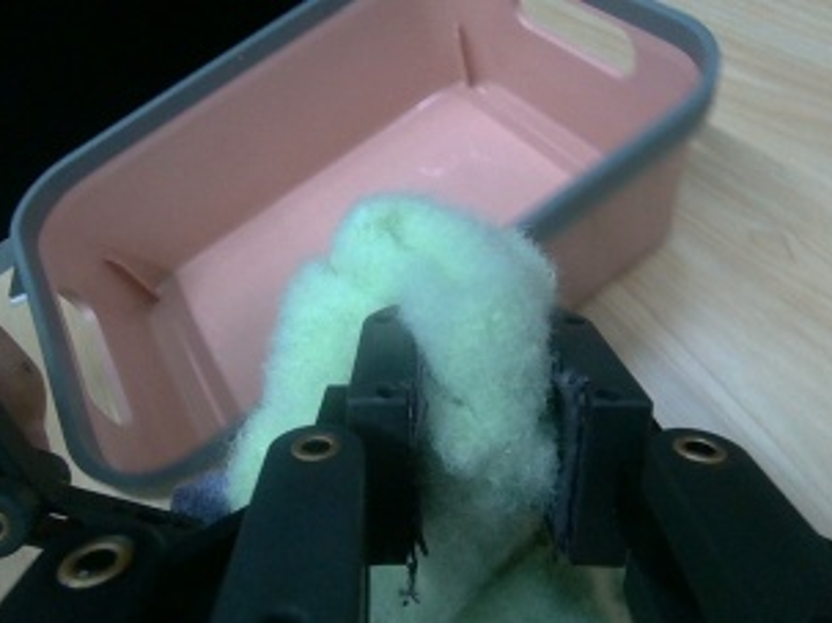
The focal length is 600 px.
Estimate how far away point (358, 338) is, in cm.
9.3
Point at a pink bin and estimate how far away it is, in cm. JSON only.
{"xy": [26, 223], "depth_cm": 27.2}
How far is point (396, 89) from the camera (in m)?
0.351
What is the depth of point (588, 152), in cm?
31.2
